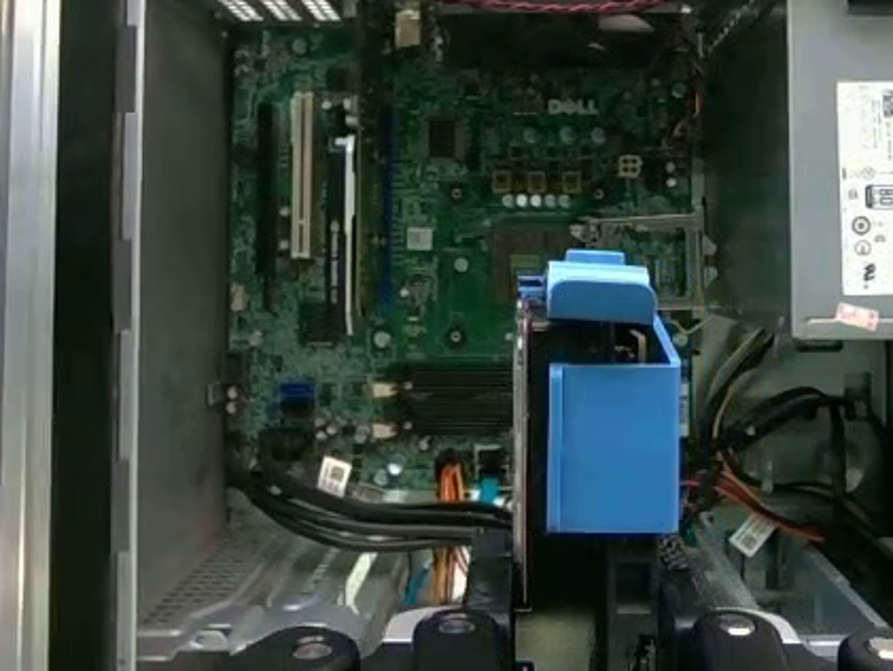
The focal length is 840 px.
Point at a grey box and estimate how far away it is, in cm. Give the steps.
Position in the image: (777, 219)
Edges: (852, 9), (860, 336)
Span in the image = √((860 − 852)² + (336 − 9)²) = 327 px
Actual span ≈ 12.0 cm
Distance = focal length × actual span / span in the image = 840 × 12.0 / 327 = 30.8 cm
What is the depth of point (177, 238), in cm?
37.4
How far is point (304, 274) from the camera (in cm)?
44.0
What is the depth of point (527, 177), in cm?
44.3
